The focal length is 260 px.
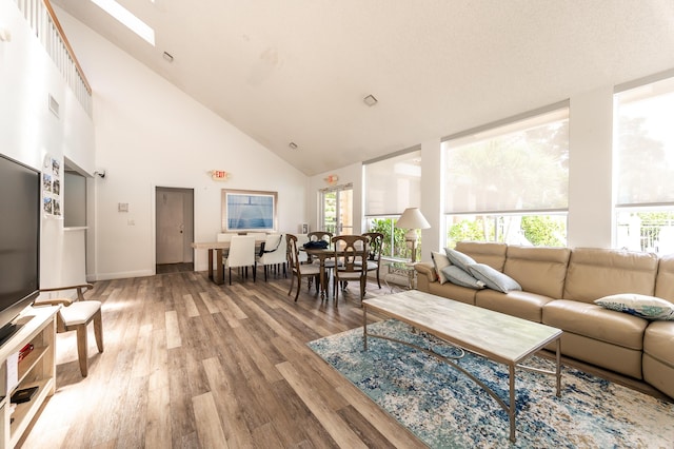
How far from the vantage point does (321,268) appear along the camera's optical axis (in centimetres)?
378

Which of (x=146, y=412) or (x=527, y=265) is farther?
(x=527, y=265)

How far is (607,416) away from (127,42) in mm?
7894

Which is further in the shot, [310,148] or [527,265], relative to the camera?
[310,148]

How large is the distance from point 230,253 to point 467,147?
4206 mm

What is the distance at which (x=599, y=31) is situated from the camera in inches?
86.2

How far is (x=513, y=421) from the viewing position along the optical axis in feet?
4.45

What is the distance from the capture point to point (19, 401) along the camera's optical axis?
1.39 meters

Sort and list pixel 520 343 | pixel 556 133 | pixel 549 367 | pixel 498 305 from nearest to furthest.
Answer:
pixel 520 343 → pixel 549 367 → pixel 498 305 → pixel 556 133

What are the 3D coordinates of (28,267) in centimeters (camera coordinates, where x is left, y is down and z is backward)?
(179, 25, -153)

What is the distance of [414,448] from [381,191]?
4.35 meters

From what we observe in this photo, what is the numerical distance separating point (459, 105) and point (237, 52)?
3.30 m

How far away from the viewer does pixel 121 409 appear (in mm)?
1594

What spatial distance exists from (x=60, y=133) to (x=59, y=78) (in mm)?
653

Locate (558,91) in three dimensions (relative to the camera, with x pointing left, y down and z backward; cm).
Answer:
(-235, -141, -278)

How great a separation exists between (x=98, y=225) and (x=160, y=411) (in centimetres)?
508

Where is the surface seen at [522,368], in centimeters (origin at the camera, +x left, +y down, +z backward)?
(-120, 93, -170)

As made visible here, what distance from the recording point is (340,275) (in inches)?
142

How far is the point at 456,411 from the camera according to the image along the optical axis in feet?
5.15

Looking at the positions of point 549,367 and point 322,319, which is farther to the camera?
point 322,319

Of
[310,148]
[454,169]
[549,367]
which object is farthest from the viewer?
[310,148]

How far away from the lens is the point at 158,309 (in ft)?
11.1

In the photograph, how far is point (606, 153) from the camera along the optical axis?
261 centimetres
